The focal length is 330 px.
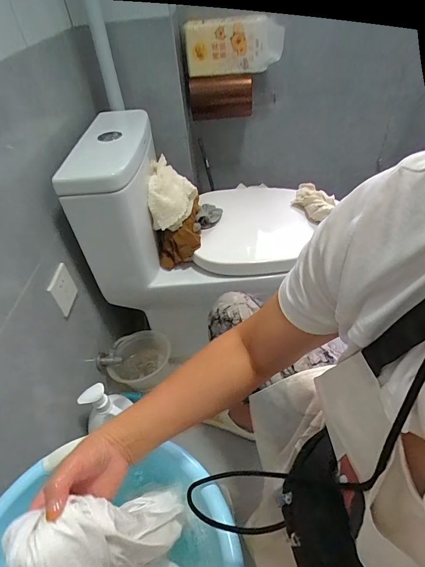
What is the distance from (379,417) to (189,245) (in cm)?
65.1

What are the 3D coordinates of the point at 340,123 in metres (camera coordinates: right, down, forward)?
(0.550, -0.687, 1.427)

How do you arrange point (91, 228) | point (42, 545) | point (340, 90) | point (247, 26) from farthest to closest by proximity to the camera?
point (340, 90), point (247, 26), point (91, 228), point (42, 545)

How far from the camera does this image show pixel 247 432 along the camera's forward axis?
89.9cm

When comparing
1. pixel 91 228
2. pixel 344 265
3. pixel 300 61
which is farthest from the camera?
pixel 300 61

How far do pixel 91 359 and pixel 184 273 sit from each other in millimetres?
352

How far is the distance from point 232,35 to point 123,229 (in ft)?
2.329

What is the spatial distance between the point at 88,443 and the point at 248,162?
1272mm

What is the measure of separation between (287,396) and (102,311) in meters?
0.564

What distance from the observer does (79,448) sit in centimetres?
35.9

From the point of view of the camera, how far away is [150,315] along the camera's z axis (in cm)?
98.8

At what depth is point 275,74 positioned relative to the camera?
111.8cm

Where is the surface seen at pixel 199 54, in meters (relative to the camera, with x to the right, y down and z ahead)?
(-0.039, -0.705, 1.026)

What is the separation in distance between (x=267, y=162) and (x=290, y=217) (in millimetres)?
502

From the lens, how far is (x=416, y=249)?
21.4cm

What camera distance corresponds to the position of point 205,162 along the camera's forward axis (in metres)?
1.329

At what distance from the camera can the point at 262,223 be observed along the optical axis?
101.2cm

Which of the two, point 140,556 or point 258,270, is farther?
point 258,270

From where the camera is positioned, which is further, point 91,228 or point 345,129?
point 345,129

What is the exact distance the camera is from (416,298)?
221mm

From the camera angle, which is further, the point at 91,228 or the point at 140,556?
the point at 91,228

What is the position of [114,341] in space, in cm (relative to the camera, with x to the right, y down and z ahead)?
(-27.8, 16.3, 94.1)

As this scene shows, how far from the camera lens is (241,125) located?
1222mm
